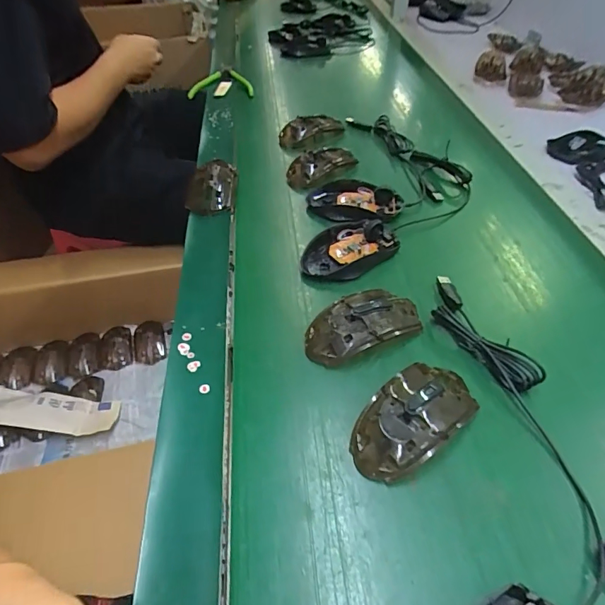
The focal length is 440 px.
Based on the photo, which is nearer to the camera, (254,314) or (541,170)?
(254,314)

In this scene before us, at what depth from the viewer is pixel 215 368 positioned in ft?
1.21

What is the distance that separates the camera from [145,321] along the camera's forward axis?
919 millimetres

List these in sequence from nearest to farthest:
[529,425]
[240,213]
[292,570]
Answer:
[292,570]
[529,425]
[240,213]

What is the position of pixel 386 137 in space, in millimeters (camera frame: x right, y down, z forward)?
(125, -243, 644)

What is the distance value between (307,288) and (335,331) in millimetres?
89

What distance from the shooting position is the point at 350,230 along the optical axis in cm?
49.3

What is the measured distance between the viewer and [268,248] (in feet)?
1.69

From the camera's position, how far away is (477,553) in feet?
0.88

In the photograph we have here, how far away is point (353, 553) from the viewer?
27.1 centimetres

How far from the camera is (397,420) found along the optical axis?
0.31 meters

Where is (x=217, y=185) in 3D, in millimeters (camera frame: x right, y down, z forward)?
(-105, -144, 538)

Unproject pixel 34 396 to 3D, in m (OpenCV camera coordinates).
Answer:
(-0.474, 0.166, 0.773)

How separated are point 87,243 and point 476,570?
1.00m

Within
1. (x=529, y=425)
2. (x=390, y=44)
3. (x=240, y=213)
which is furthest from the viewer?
(x=390, y=44)

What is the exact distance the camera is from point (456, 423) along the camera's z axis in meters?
0.31

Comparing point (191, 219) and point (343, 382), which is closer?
point (343, 382)

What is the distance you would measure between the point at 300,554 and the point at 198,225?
1.238 ft

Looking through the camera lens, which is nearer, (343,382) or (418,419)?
(418,419)

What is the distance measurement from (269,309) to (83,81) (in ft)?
2.42

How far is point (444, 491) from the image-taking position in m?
0.29

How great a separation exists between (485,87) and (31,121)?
0.80 m

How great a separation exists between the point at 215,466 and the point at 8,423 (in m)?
0.59
